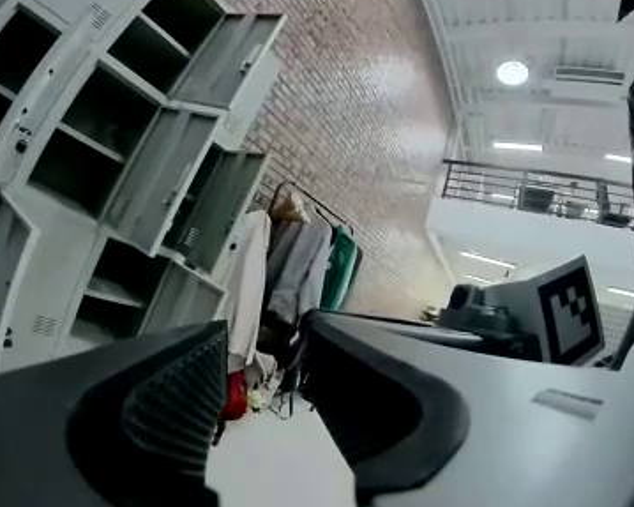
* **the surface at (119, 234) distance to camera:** 0.63 metres.
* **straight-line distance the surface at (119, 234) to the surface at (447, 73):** 6.19 metres.
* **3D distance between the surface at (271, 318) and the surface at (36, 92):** 1.61 metres.
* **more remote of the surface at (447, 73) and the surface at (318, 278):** The surface at (447, 73).
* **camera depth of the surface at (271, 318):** 1.70 metres.
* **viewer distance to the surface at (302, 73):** 1.63 metres.
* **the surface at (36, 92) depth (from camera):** 0.37 metres.
